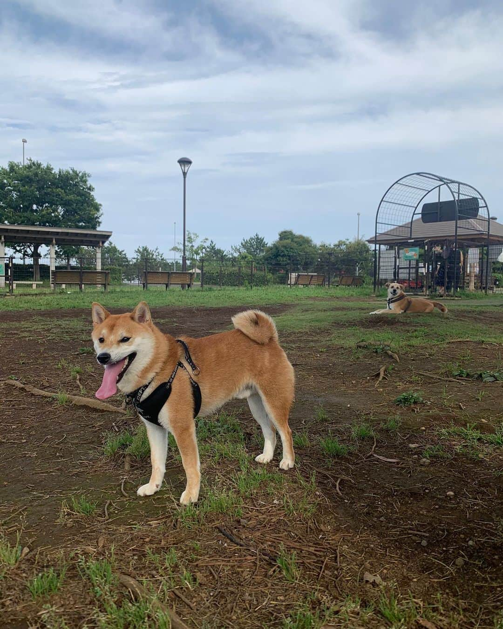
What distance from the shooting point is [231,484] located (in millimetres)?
3070

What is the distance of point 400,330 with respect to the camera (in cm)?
887

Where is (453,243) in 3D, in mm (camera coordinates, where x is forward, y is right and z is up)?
(21812, 9625, 3378)

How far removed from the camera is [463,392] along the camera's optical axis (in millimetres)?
4949

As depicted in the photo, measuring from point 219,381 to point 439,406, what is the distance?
97.8 inches

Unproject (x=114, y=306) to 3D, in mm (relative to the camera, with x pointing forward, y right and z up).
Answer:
(14156, -4219, 237)

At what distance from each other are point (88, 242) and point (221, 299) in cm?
1581

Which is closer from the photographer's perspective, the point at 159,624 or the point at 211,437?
the point at 159,624

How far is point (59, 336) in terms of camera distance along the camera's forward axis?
8.86 meters

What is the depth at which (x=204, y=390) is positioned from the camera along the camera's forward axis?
3.17 metres

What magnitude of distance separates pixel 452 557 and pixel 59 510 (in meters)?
2.20

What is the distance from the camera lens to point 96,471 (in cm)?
334

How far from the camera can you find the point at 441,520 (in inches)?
102

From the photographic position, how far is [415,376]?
5.61 meters

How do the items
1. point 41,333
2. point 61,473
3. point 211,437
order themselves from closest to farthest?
point 61,473
point 211,437
point 41,333

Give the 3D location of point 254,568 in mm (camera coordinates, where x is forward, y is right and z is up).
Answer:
(2219, 15, -1229)

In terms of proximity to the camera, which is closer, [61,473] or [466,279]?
[61,473]

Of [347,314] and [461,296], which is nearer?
[347,314]

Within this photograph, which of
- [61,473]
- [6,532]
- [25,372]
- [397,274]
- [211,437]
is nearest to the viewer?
[6,532]

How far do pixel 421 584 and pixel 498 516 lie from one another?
82cm

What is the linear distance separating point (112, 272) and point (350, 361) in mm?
24132

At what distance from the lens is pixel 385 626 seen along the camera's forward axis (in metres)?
1.82

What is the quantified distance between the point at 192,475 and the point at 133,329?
101cm
